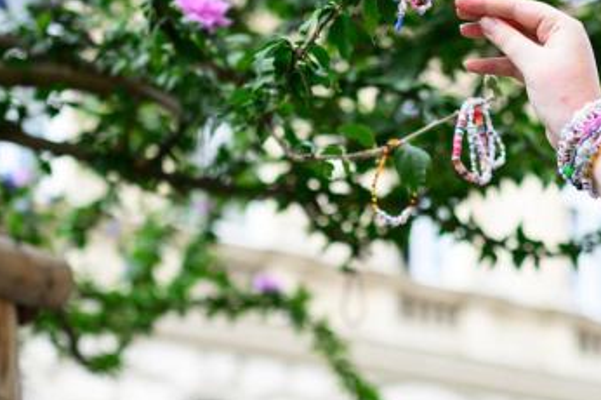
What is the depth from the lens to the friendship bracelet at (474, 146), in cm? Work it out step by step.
Edge pixels: (462, 103), (488, 183)
True size across the line of sight ≈ 12.1 cm
Size in pixels = √((488 - 462)² + (183 - 103)²) = 84 px
Focal length ≈ 1500 px
Distance from the camera = focal length · true size / size in pixels = 1500 · 12.1 / 84 = 216.1 cm
